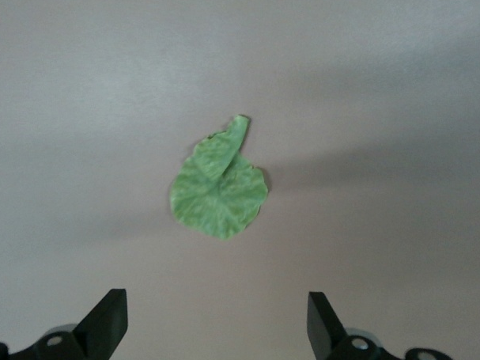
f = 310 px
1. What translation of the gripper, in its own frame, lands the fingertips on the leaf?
Left by 0.013 m, up by 0.041 m, forward by 0.206 m
